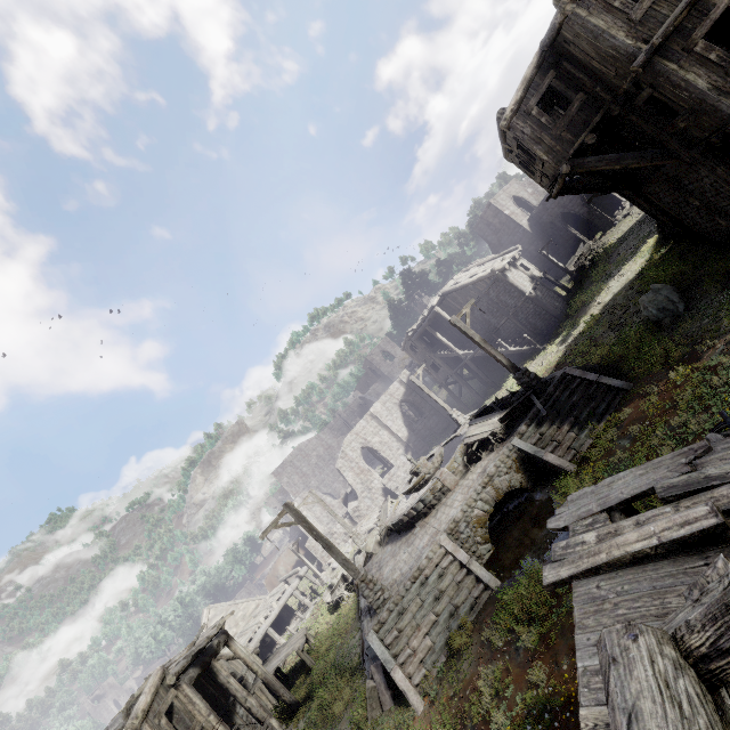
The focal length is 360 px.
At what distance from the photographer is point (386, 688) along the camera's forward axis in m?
10.9

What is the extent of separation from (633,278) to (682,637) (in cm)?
2453

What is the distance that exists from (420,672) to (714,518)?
10.1 m

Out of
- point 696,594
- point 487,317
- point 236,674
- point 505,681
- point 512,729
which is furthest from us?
point 487,317

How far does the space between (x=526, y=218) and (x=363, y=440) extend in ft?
98.7

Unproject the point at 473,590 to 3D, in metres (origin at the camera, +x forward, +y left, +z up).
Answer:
(10.99, -3.28, -6.78)

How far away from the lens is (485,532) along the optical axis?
40.9ft

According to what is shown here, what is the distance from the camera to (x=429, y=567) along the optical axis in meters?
11.9

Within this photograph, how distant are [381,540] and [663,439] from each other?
47.0 ft

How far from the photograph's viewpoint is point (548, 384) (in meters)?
14.7

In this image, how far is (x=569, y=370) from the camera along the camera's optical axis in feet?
46.5

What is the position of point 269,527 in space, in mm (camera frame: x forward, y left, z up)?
(12969, 3384, -5775)

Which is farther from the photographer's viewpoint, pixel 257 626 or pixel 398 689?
pixel 257 626

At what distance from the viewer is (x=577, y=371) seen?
550 inches

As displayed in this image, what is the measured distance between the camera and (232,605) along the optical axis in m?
28.9

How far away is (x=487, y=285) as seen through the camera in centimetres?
3084

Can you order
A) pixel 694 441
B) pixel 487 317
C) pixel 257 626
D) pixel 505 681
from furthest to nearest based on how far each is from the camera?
pixel 487 317, pixel 257 626, pixel 694 441, pixel 505 681

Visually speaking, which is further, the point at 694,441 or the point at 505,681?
the point at 694,441

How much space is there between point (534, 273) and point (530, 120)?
2123cm

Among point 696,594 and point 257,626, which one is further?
point 257,626

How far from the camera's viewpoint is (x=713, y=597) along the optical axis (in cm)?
209

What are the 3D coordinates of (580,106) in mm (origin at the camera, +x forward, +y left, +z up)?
(11945, -7037, 8455)

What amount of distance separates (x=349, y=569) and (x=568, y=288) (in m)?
30.0
